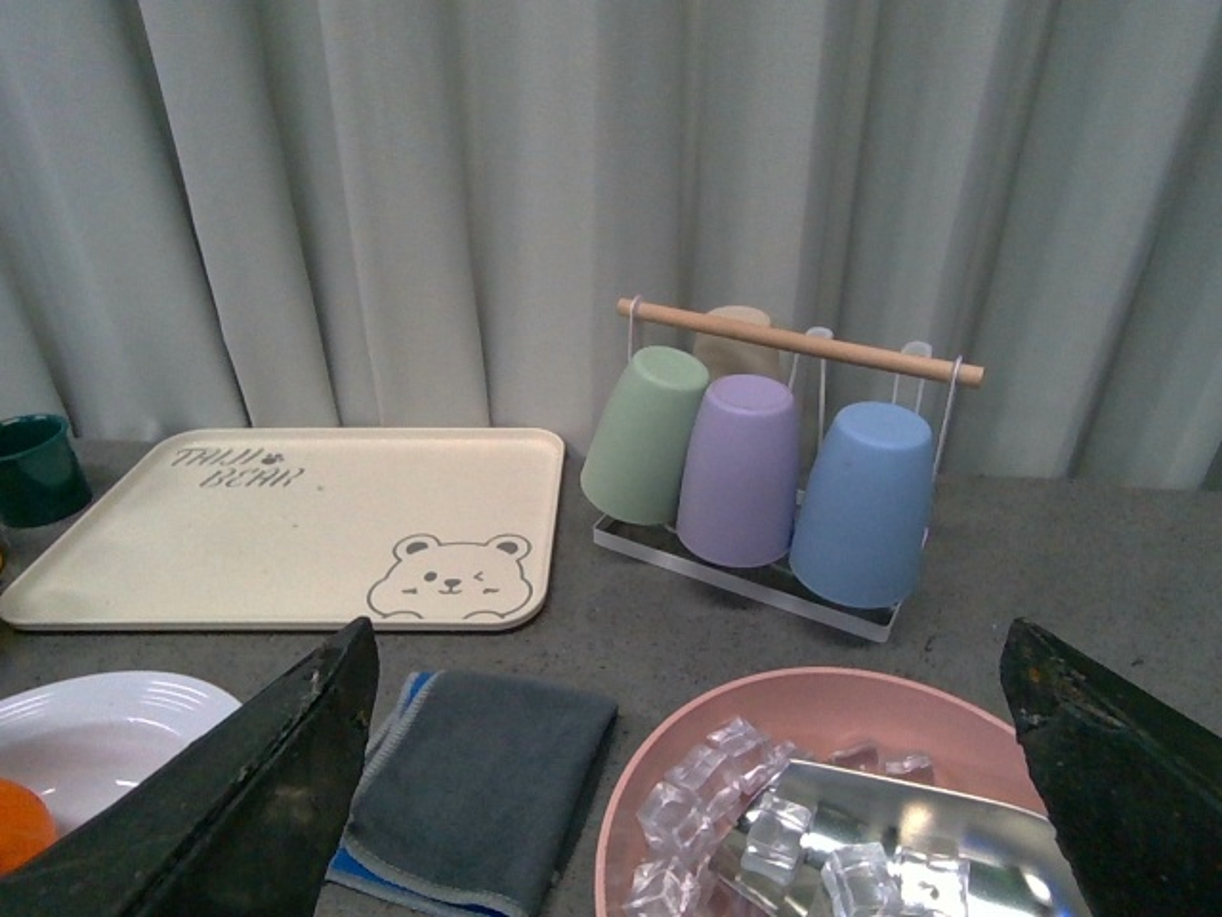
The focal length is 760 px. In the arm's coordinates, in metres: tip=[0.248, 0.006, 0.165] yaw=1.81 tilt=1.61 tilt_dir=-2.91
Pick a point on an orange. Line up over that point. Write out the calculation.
Orange: at (31, 812)
Where the gripper would land: below the picture
Offset right in the picture ≈ -0.284 m
Offset up in the picture ≈ 0.157 m
Picture right, in the arm's axes = (cos(yaw), sin(yaw)) = (cos(1.81), sin(1.81)) = (-0.237, 0.972)
Picture up, in the arm's axes = (-sin(yaw), cos(yaw)) = (-0.972, -0.237)
Move = offset right * picture right + offset up * picture up = -0.284 * (-0.237, 0.972) + 0.157 * (-0.972, -0.237) = (-0.085, -0.313) m
Target = tip + move = (0.248, 0.006) + (-0.085, -0.313) = (0.163, -0.307) m
Length of the move = sqrt((-0.085)^2 + (-0.313)^2) = 0.324 m
Already lined up (within 0.02 m)? 0.324 >= 0.02, so no
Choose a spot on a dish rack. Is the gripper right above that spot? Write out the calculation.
Dish rack: at (770, 583)
Where the gripper would land: below the picture
Offset right in the picture ≈ 0.094 m
Offset up in the picture ≈ 0.349 m
Picture right, in the arm's axes = (cos(yaw), sin(yaw)) = (cos(1.81), sin(1.81)) = (-0.237, 0.972)
Picture up, in the arm's axes = (-sin(yaw), cos(yaw)) = (-0.972, -0.237)
Move = offset right * picture right + offset up * picture up = 0.094 * (-0.237, 0.972) + 0.349 * (-0.972, -0.237) = (-0.362, 0.009) m
Target = tip + move = (0.248, 0.006) + (-0.362, 0.009) = (-0.114, 0.015) m
Length of the move = sqrt((-0.362)^2 + 0.009^2) = 0.362 m
Lined up (within 0.02 m)? 0.362 >= 0.02, so no
